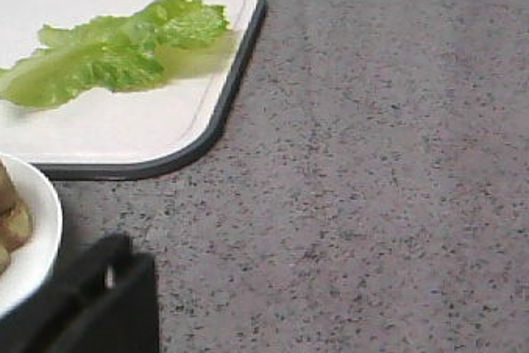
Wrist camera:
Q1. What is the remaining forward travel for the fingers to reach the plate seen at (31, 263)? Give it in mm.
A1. About 209 mm, forward only.

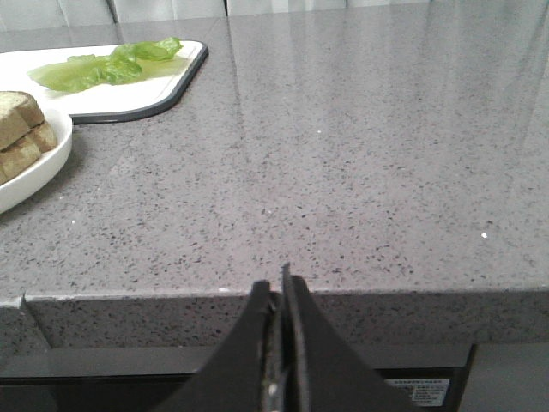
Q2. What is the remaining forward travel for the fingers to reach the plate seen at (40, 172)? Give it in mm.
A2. About 160 mm, forward only.

